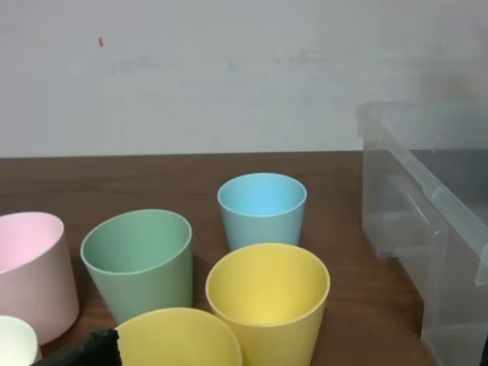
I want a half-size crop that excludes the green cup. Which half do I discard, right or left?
left
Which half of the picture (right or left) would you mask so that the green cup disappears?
left
